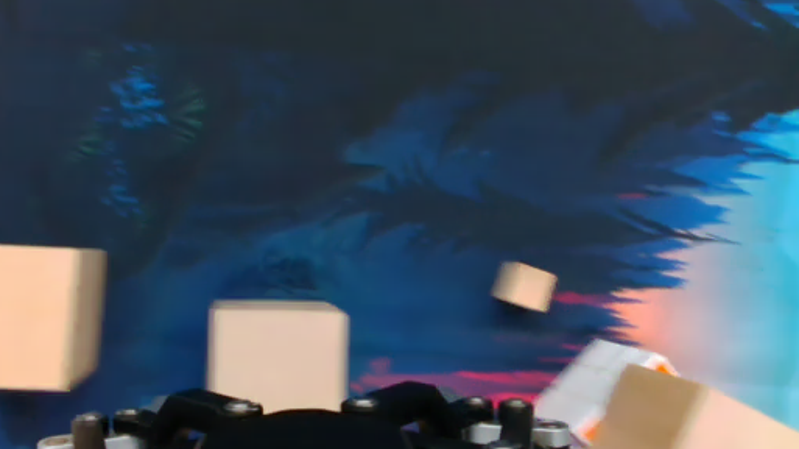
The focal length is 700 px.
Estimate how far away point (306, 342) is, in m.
0.314
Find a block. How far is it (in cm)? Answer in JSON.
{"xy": [11, 295], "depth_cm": 30.4}
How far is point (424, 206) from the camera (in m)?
0.383
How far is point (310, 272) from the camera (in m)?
0.376
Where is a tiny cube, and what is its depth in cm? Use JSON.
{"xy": [524, 286], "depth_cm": 36.6}
